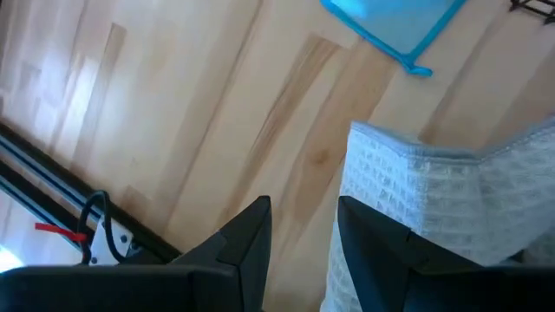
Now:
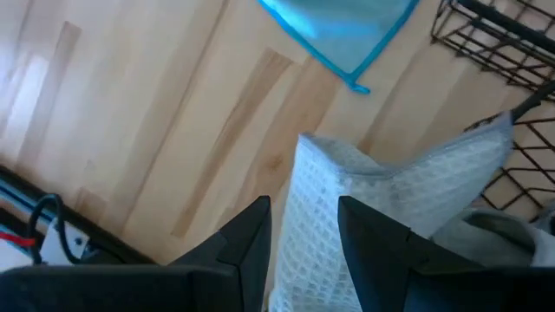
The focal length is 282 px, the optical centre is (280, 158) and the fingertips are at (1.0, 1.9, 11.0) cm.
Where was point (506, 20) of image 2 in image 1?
out of view
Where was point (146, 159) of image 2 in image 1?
[188, 156]
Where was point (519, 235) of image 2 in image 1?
out of view
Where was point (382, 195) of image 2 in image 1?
[472, 184]
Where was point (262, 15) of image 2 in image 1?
out of view
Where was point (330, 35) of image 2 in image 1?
[384, 12]
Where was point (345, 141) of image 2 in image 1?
[403, 131]
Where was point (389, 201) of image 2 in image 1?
[480, 193]
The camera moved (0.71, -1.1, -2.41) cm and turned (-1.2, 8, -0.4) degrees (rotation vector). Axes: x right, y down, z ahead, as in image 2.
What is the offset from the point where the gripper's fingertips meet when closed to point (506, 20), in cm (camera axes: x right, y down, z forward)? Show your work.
Match in image 1: out of view, so can't triangulate
Depth by eye ≈ 14.4 cm
Right of the camera ≈ 11.7 cm
Down from the camera ≈ -7.2 cm
From the fingertips = (right, down, depth) − fingertips = (11.7, -7.2, 14.4) − (1.0, 1.9, 11.0) = (10.7, -9.1, 3.4) cm
If I closed now, would that point be between the fingertips? no
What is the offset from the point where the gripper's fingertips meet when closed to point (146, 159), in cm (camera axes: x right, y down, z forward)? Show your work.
Match in image 1: (188, 156)
Lens distortion: small
Without the rotation = (188, 156) rotated by (1.2, -8, 0.4) degrees = (142, 149)
Parallax in y = 149 − 159 = -10 px
Pixels from centre = 149 − 158 = -9 px
Depth = (focal length × move down − pixels from centre × move ahead) / parallax = (282 × (-1.1) − (-9) × (-2.41)) / (-10) = (-310.2 − 21.69) / (-10) = -331.89 / (-10) = 33.2 cm
Right of the camera = (x − centre x) × depth / focal length = (146 − 280) × 33.2 / 282 = -15.8 cm
Down from the camera = (y − centre y) × depth / focal length = (159 − 158) × 33.2 / 282 = 0.1 cm
From the fingertips = (right, down, depth) − fingertips = (-15.8, 0.1, 33.2) − (1.0, 1.9, 11.0) = (-16.8, -1.8, 22.2) cm
If I closed now, would that point be between the fingertips? no
